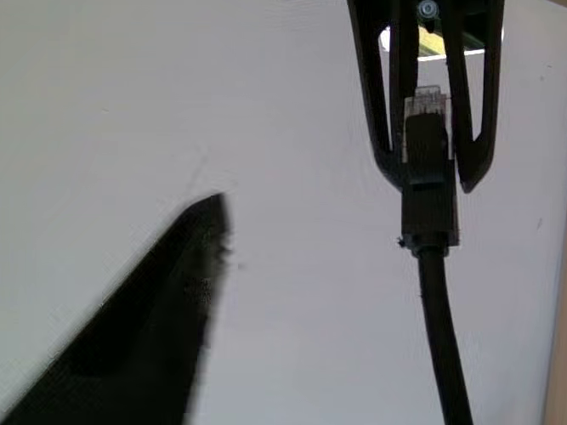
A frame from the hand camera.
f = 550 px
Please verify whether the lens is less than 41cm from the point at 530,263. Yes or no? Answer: no
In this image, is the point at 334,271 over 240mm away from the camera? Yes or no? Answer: yes
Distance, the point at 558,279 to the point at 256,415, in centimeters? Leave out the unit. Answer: 32.7
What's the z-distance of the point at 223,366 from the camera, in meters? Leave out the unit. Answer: 0.477
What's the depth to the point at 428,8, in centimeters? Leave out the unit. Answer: 14.9
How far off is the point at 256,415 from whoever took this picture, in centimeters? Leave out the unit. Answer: 47.4
